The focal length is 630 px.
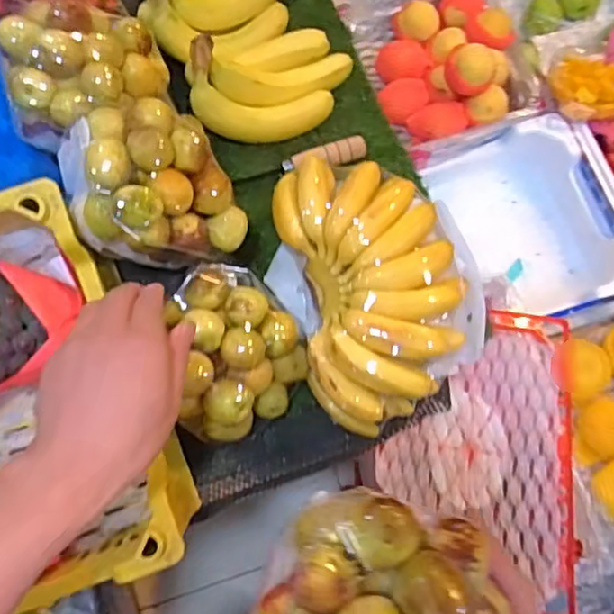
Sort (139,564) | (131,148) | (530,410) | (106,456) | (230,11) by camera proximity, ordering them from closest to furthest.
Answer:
1. (106,456)
2. (139,564)
3. (131,148)
4. (230,11)
5. (530,410)

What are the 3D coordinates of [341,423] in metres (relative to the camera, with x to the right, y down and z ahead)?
(0.033, 0.112, 0.609)

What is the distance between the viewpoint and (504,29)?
1255 millimetres

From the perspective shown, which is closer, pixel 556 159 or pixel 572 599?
pixel 572 599

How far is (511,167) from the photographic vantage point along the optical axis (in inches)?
48.82

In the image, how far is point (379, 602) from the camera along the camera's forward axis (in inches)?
11.80

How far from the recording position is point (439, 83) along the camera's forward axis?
1.20m

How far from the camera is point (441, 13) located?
1298mm

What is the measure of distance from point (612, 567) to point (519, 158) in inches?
29.06

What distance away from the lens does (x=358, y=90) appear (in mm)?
755

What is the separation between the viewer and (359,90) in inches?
29.70

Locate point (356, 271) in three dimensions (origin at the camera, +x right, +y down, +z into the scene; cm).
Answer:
(4.3, -3.1, 54.9)

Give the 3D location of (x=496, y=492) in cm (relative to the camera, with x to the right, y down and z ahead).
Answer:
(27.2, 26.7, 90.8)

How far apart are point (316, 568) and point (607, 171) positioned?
1.08m

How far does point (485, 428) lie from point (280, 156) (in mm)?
506

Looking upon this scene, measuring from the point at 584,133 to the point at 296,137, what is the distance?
0.71 m

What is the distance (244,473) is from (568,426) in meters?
0.56

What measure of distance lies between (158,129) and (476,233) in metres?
0.90

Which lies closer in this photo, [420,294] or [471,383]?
[420,294]

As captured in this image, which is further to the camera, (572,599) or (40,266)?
(572,599)

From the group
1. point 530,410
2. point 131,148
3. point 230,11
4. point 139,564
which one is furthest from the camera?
point 530,410

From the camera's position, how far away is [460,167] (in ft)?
4.13

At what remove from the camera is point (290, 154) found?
0.72 meters
